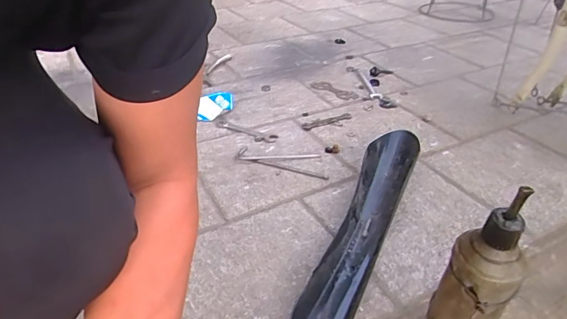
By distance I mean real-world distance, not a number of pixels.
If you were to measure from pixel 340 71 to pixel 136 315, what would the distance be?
930mm

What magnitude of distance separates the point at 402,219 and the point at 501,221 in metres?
0.289

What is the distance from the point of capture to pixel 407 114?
93.4cm

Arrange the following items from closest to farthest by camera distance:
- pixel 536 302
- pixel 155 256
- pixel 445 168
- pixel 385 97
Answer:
pixel 155 256 < pixel 536 302 < pixel 445 168 < pixel 385 97

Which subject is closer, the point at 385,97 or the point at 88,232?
the point at 88,232

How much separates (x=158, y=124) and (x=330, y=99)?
71.9cm

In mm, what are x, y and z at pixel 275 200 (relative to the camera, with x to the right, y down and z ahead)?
(-13, 67, 689)

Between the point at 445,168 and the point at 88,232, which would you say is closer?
the point at 88,232

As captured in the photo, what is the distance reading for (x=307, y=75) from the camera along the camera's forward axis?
1.124 meters

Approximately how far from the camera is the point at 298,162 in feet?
2.545

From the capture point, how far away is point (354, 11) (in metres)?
1.642

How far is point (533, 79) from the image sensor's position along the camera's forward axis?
89.3 cm

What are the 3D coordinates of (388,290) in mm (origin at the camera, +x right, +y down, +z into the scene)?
(132, 165, 535)

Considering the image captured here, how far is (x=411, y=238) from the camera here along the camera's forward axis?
24.16 inches

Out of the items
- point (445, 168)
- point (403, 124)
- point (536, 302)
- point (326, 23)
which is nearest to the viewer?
point (536, 302)

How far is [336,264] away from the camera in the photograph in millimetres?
572

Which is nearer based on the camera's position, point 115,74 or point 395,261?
point 115,74

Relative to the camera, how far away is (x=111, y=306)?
31.9 cm

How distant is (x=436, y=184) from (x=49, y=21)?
0.619 meters

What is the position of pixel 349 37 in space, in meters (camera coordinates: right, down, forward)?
(0.210, -0.386, 1.348)

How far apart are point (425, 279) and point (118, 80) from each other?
444 mm

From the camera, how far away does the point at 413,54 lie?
48.03 inches
